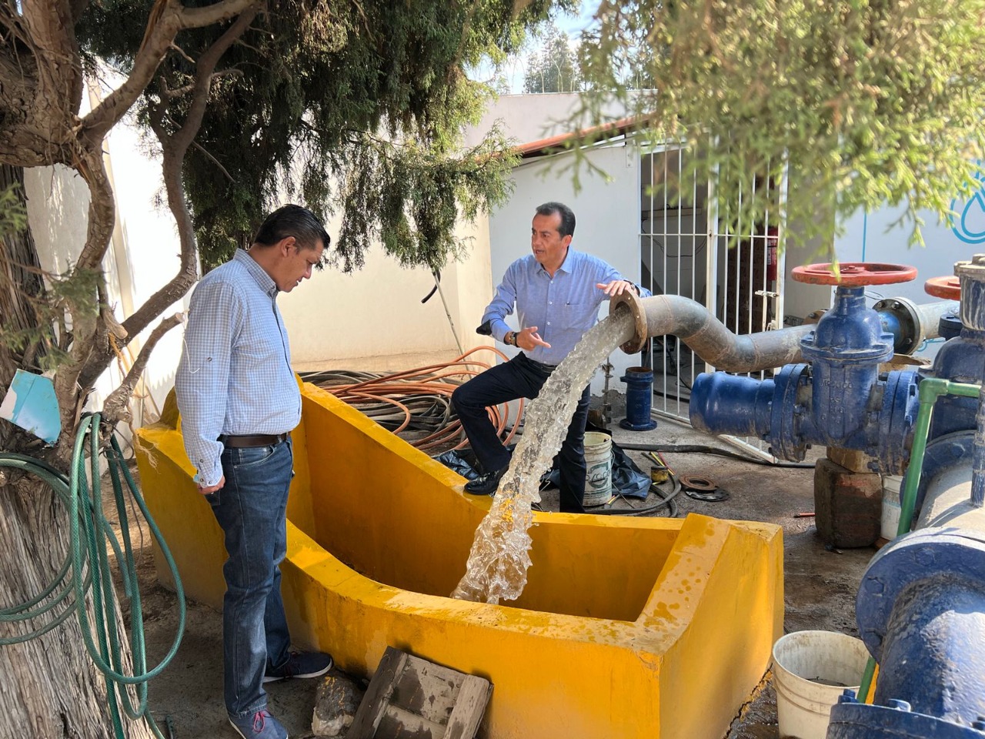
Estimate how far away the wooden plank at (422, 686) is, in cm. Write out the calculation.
Endpoints: (398, 678), (456, 701)
True span ≈ 21.6 cm
Apparent span = sqrt((456 - 398)^2 + (701 - 678)^2) = 62 px
Focal length ≈ 760 px
Depth = focal length * true span / apparent span = 760 * 21.6 / 62 = 264.8 cm
